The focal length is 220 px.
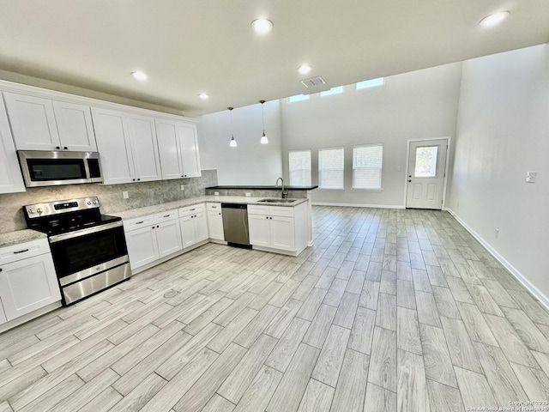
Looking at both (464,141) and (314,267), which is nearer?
(314,267)

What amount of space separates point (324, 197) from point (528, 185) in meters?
5.38

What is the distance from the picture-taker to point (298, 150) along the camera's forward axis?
798cm

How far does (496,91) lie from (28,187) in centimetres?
664

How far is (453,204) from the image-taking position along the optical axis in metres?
5.85

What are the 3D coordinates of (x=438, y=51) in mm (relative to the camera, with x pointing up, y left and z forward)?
(1719, -1834, 2426)

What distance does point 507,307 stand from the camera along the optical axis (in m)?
2.20

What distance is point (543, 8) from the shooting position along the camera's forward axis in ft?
5.65

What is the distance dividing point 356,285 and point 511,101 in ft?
11.0

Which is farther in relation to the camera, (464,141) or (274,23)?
(464,141)

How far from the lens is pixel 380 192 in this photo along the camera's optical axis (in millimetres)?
6953

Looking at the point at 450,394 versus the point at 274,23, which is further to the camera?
the point at 274,23

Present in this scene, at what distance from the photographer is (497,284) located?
2.60 meters

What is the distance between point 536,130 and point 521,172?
53 cm

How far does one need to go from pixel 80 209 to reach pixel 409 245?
17.0 ft

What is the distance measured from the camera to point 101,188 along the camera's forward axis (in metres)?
3.22

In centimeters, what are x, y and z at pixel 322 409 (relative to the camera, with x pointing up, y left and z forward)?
(-128, -30, 137)

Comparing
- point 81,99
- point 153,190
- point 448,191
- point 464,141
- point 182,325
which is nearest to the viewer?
point 182,325

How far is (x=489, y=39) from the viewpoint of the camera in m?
2.19

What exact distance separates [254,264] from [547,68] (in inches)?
164

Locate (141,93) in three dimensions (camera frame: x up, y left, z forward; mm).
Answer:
(1737, 2070, 3371)

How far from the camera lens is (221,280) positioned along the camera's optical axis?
301 cm

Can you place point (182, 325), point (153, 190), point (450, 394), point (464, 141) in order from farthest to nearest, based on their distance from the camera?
point (464, 141), point (153, 190), point (182, 325), point (450, 394)
